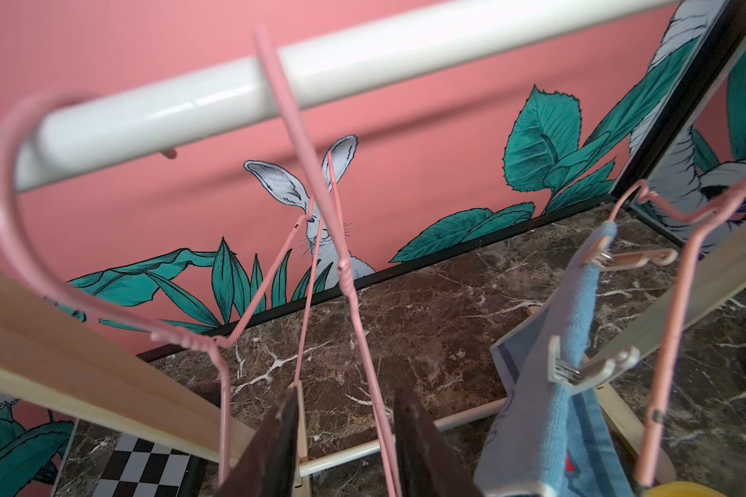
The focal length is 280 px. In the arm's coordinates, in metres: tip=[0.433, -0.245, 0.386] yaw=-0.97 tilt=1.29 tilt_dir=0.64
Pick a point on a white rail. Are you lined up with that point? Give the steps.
White rail: pixel (337, 64)
Spot straight below the gripper: below the picture
Offset right in the picture ≈ 0.013 m
Offset up in the picture ≈ 0.038 m
Picture right, in the arm's axes = (cos(yaw), sin(yaw)) = (cos(-0.97), sin(-0.97)) = (0.565, -0.825)
Picture up, in the arm's axes = (-sin(yaw), cos(yaw)) = (0.825, 0.565)
Move = offset right × picture right + offset up × picture up = 0.013 × (0.565, -0.825) + 0.038 × (0.825, 0.565) = (0.039, 0.011) m
New position = tip + move = (0.433, -0.245) + (0.039, 0.011) = (0.472, -0.234) m
Distance to move = √(0.039² + 0.011²) = 0.041 m
Lined up (within 0.02 m)? 0.041 ≥ 0.02, so no
